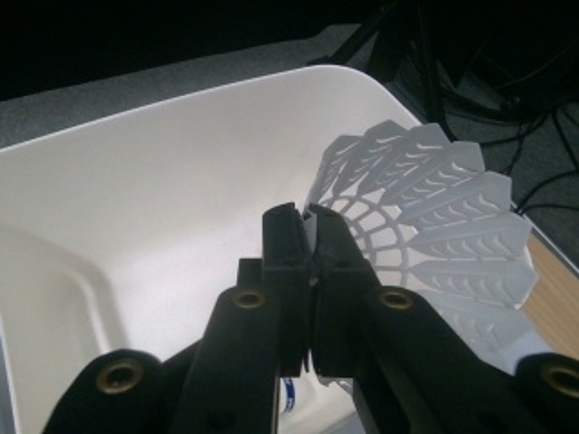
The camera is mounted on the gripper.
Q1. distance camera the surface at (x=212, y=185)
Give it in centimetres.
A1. 30.0 centimetres

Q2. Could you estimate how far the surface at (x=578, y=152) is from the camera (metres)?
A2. 1.418 metres

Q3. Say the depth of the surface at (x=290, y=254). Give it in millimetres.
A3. 86 millimetres

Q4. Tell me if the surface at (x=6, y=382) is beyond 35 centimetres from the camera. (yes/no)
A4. no

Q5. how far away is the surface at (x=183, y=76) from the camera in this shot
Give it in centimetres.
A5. 129.1 centimetres

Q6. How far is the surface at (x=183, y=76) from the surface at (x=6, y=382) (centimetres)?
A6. 126.0 centimetres

